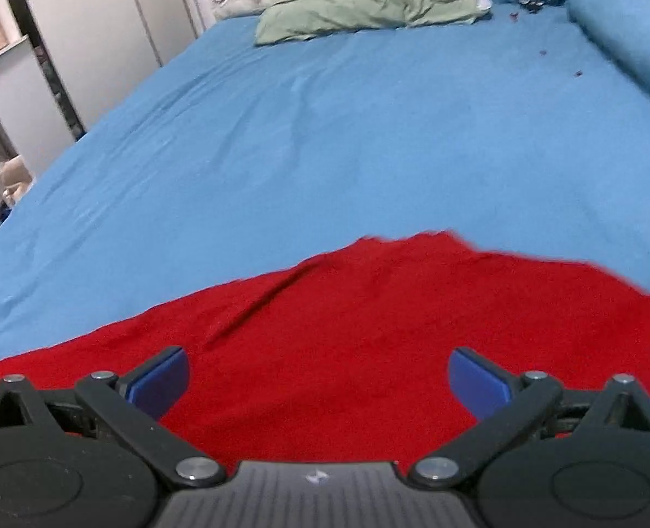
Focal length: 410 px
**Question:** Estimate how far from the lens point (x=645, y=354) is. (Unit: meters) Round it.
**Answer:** 0.24 meters.

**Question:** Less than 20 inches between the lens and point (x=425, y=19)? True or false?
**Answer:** False.

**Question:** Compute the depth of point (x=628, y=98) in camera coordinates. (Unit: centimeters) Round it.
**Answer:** It's about 52 centimeters away.

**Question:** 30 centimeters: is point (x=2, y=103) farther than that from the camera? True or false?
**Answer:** True.

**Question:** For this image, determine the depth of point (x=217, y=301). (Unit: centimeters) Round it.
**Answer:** About 37 centimeters.

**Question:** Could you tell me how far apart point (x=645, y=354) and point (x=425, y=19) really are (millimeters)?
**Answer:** Approximately 945 millimeters.

